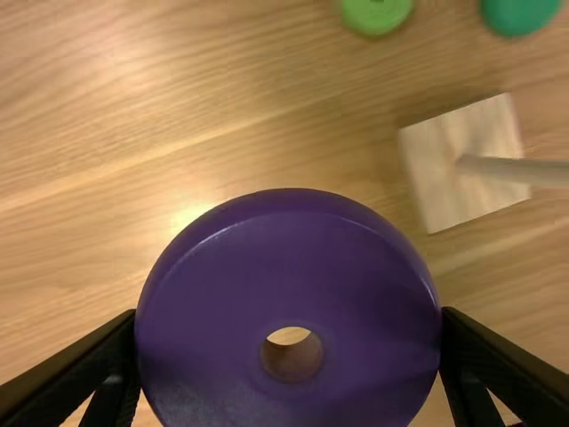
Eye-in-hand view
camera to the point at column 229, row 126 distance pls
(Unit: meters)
Approximately 0.263 m.

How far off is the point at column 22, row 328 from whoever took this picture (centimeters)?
Approximately 29.0 cm.

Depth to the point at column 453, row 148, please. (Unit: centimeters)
Approximately 25.5 cm.

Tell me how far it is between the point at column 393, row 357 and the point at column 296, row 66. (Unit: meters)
Approximately 0.226 m.

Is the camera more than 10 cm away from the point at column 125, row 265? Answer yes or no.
Yes.

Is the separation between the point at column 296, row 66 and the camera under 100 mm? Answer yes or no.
No.

